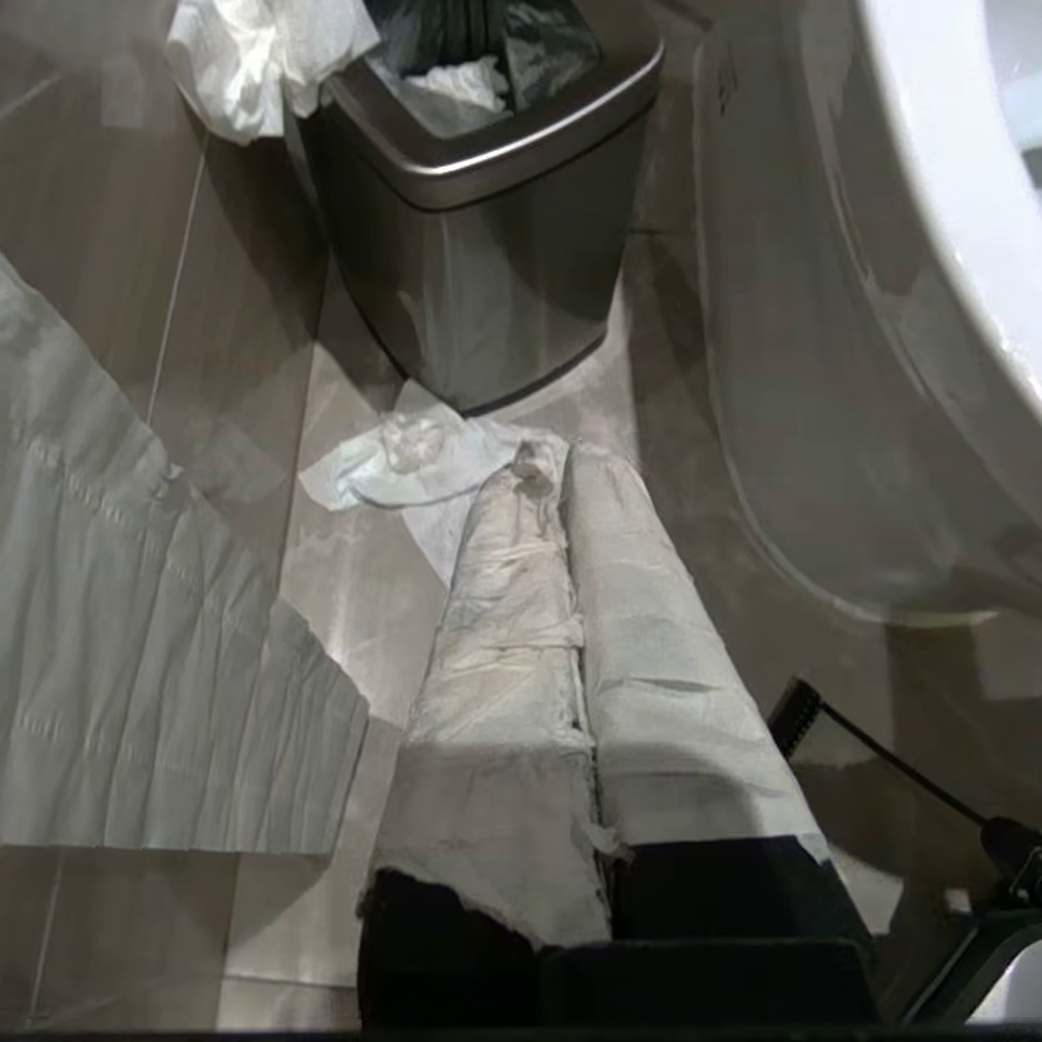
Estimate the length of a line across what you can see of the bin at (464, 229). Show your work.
Actual size ≈ 21.5 cm
Edges: (335, 255), (636, 195)
Apparent size = √((636 − 335)² + (255 − 195)²) = 307 px
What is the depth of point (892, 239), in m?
0.364
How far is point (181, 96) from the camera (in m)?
0.501
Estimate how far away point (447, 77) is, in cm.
67.3
